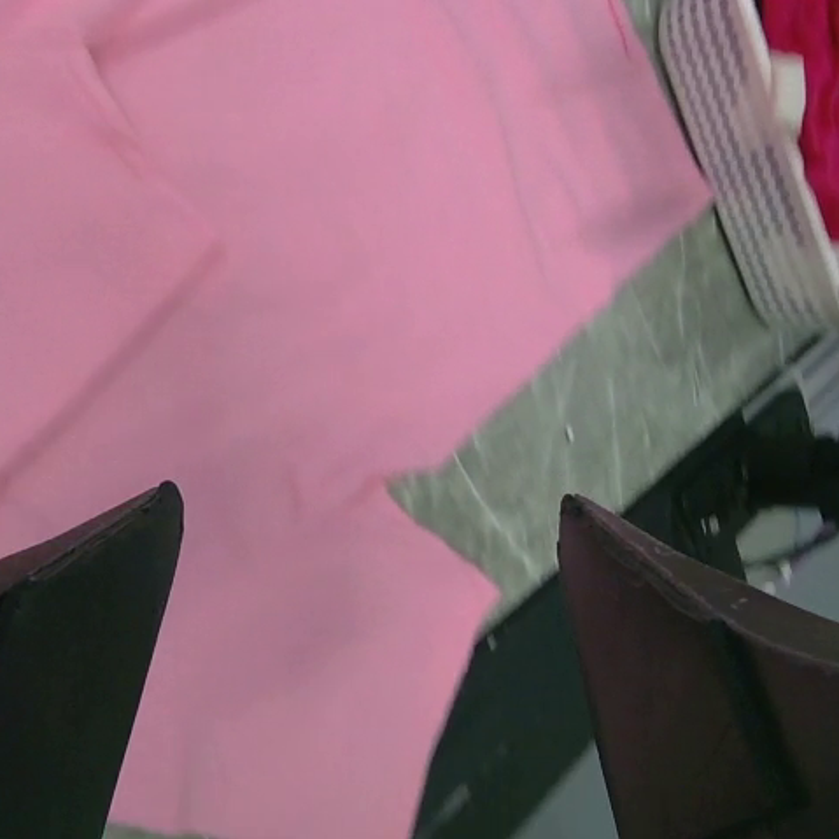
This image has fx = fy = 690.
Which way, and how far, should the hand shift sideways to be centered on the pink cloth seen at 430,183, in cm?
Something like 2.3 cm to the right.
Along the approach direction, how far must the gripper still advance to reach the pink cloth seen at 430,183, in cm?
29.5 cm forward.
